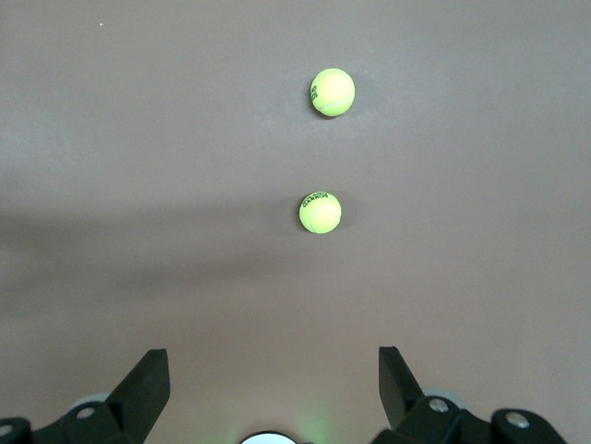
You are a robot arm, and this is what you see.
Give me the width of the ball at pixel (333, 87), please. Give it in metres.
~0.06 m.
